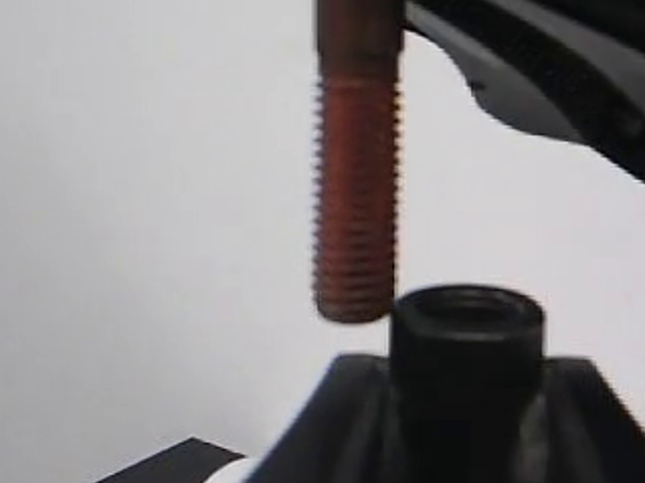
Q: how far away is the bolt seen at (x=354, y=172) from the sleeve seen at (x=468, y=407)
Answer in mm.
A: I get 29 mm.
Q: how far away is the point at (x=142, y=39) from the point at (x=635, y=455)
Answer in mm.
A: I get 812 mm.
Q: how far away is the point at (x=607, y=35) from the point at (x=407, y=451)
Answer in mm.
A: I get 51 mm.
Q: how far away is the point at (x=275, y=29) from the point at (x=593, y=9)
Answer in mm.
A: I get 700 mm.
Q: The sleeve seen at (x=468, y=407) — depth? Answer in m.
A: That's 0.103 m.
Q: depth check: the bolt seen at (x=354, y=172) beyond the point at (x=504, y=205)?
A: nope
